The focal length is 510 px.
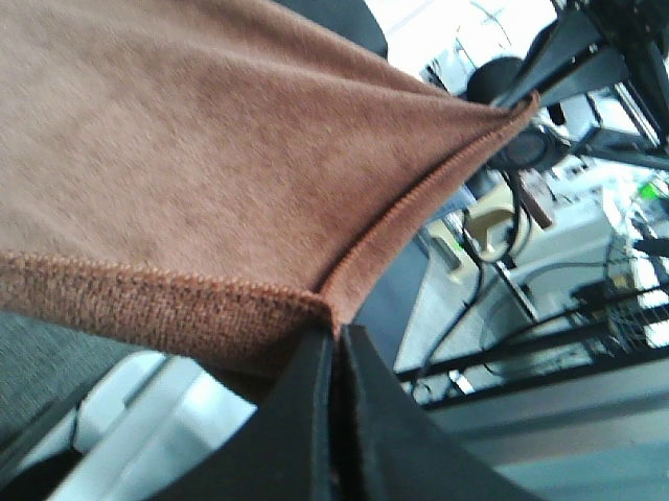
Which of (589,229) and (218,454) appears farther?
(589,229)

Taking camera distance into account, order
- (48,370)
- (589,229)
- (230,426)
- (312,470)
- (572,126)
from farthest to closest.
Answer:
(589,229) → (48,370) → (230,426) → (572,126) → (312,470)

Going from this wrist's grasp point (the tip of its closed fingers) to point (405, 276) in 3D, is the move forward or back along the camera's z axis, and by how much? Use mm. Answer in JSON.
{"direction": "forward", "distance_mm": 403}

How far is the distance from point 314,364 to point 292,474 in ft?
0.106

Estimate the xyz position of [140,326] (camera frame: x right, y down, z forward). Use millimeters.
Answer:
(-46, 23, 123)

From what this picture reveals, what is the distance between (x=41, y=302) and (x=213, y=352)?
42 millimetres

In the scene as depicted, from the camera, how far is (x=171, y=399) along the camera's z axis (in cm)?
45.6

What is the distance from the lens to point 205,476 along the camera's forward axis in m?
0.063

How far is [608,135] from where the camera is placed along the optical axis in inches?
16.36

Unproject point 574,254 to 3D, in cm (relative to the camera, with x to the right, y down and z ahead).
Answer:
(95.5, 10.4, 204.9)

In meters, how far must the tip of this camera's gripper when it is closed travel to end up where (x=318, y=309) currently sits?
0.013

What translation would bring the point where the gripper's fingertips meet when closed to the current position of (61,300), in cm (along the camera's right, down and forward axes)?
(-6.4, -1.5, 0.2)

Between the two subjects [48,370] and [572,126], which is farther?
[48,370]

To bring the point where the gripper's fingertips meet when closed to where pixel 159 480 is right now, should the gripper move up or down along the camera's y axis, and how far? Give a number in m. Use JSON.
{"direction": "down", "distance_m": 0.169}

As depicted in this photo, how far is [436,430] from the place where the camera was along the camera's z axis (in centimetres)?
7.6

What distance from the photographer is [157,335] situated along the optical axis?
124 millimetres

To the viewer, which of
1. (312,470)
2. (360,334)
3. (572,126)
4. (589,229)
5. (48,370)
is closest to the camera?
(312,470)

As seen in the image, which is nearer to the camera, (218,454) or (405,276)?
(218,454)

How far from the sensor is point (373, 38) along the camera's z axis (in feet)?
2.427

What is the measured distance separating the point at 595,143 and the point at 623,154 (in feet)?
0.094

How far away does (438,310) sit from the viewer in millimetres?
1836

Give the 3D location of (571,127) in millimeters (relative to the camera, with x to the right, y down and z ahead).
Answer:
(190, -79, 412)

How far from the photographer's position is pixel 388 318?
0.473m

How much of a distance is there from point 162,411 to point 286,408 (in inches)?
16.14

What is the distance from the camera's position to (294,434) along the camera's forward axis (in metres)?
0.074

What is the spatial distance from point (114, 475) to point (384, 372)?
379 millimetres
